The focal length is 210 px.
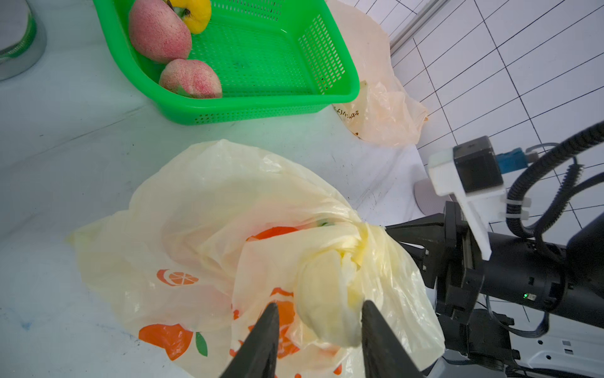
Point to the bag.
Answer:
(326, 295)

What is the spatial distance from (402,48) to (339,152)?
527mm

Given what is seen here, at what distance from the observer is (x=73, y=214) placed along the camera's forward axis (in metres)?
0.22

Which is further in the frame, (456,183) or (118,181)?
(118,181)

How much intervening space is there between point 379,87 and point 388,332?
509 millimetres

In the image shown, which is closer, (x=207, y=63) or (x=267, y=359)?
(x=267, y=359)

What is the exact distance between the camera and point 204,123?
31.3cm

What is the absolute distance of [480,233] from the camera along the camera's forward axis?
0.590 feet

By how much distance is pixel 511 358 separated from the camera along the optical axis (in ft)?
1.14

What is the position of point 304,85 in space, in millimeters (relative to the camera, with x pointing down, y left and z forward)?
(-218, 17, 473)

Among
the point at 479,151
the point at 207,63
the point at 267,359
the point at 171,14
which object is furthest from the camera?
the point at 207,63

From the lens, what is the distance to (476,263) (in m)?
0.18

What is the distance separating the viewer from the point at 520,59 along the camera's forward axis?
0.53 metres

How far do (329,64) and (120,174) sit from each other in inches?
15.89

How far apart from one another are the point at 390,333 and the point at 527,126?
718 mm

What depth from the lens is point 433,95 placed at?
687 mm

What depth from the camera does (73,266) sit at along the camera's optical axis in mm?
209

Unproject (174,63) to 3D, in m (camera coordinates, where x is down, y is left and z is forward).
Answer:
(-0.143, 0.168, 0.256)
